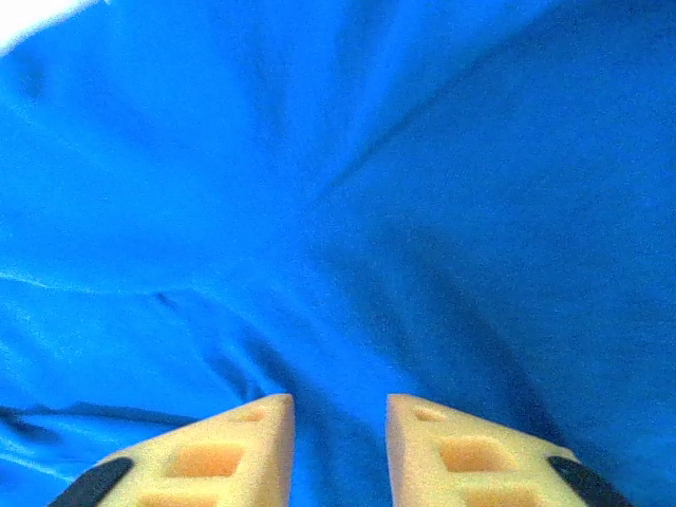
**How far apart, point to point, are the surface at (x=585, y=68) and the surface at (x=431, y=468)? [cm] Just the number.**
8.0

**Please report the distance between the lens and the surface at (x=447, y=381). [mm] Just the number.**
111

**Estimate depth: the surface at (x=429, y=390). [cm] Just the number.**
11.4

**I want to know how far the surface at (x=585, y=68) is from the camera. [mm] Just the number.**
81

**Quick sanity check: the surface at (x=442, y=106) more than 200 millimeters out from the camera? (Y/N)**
N

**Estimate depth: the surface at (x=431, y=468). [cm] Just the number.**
6.2

